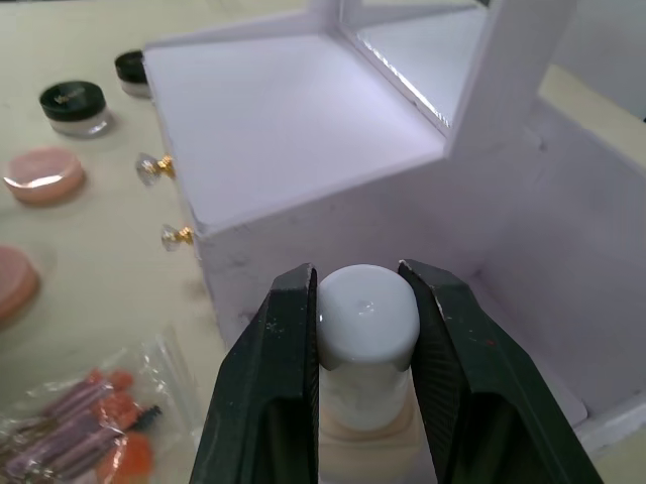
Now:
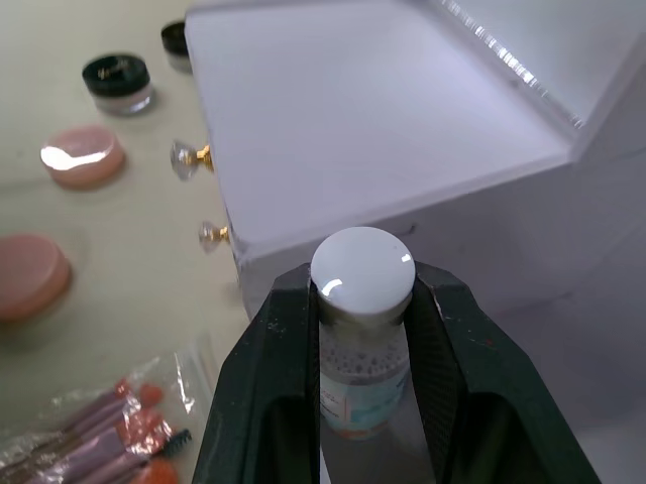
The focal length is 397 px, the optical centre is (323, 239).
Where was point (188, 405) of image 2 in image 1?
[157, 387]
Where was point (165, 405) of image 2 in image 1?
[135, 387]
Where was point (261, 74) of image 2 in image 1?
[212, 96]
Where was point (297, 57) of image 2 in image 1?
[241, 83]
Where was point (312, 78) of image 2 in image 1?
[253, 99]
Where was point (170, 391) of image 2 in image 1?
[139, 375]
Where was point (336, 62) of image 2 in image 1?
[273, 86]
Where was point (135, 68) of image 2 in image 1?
[92, 93]
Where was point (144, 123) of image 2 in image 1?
[102, 144]
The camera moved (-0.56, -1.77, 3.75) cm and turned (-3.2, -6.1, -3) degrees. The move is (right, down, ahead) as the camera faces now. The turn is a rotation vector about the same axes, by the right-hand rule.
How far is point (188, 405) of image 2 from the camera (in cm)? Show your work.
In image 1: (157, 387)
Lens distortion: small
Without the rotation = (157, 387) rotated by (3.2, 6.1, 3) degrees = (201, 350)
Shift in y = 350 - 405 = -55 px
Pixels from centre = 350 - 239 = 111 px
Depth = (focal length * move down - pixels from centre * move ahead) / shift = (397 * (-1.77) - 111 * 3.75) / (-55) = (-702.69 - 416.25) / (-55) = -1118.94 / (-55) = 20.3 cm
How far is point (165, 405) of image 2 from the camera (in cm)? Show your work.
In image 1: (135, 387)
Lens distortion: small
Without the rotation = (135, 387) rotated by (3.2, 6.1, 3) degrees = (181, 348)
Shift in y = 348 - 405 = -57 px
Pixels from centre = 348 - 239 = 109 px
Depth = (focal length * move down - pixels from centre * move ahead) / shift = (397 * (-1.77) - 109 * 3.75) / (-57) = (-702.69 - 408.75) / (-57) = -1111.44 / (-57) = 19.5 cm
